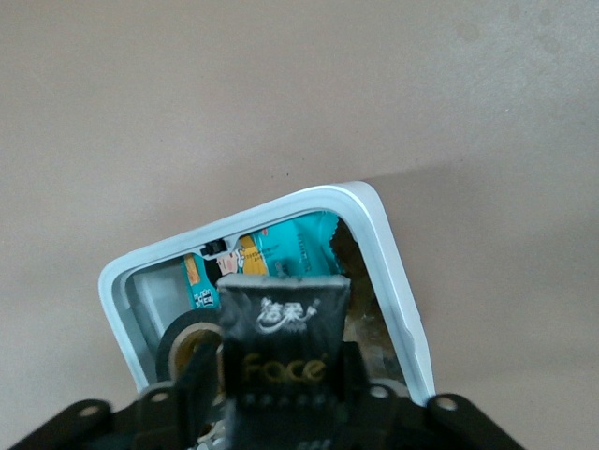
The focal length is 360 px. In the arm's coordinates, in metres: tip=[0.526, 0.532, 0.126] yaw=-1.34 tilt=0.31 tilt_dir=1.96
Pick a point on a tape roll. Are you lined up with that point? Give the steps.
Tape roll: pixel (182, 338)
Going straight down, the gripper lands at: (277, 358)
Error right in the picture: about -0.062 m
Error up in the picture: about -0.008 m (as if seen from straight overhead; perspective puts the point's pixel above the landing spot)
Picture right, in the arm's axes = (cos(yaw), sin(yaw)) = (cos(-1.34), sin(-1.34)) = (0.229, -0.973)
Picture up, in the arm's axes = (-sin(yaw), cos(yaw)) = (0.973, 0.229)
Move = error right * picture right + error up * picture up = -0.062 * (0.229, -0.973) + (-0.008) * (0.973, 0.229) = (-0.022, 0.058) m
Goal = tip + move = (0.526, 0.532) + (-0.022, 0.058) = (0.504, 0.590) m
Distance to move = sqrt((-0.022)^2 + 0.058^2) = 0.062 m
Lined up (within 0.02 m)? 0.062 >= 0.02, so no
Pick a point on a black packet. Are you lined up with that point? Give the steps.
Black packet: pixel (283, 329)
Going straight down, the gripper lands at: (277, 358)
Error right in the picture: about 0.012 m
Error up in the picture: about 0.027 m
Picture right, in the arm's axes = (cos(yaw), sin(yaw)) = (cos(-1.34), sin(-1.34)) = (0.229, -0.973)
Picture up, in the arm's axes = (-sin(yaw), cos(yaw)) = (0.973, 0.229)
Move = error right * picture right + error up * picture up = 0.012 * (0.229, -0.973) + 0.027 * (0.973, 0.229) = (0.029, -0.005) m
Goal = tip + move = (0.526, 0.532) + (0.029, -0.005) = (0.555, 0.527) m
Distance to move = sqrt(0.029^2 + (-0.005)^2) = 0.029 m
Lined up (within 0.02 m)? 0.029 >= 0.02, so no
